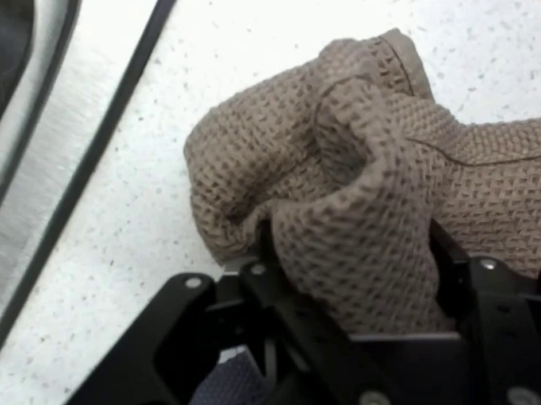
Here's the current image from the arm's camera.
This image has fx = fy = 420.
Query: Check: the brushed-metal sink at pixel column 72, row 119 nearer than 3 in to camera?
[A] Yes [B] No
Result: [B]
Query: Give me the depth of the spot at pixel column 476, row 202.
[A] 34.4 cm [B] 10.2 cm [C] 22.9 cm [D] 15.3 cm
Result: [D]
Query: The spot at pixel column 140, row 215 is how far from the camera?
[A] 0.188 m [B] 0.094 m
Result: [A]
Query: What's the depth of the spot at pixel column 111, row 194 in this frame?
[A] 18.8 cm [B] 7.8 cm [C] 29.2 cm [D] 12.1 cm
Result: [A]
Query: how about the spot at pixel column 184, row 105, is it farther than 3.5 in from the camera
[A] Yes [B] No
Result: [A]
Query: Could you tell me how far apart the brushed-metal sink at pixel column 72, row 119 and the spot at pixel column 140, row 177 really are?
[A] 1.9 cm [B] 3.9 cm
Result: [B]
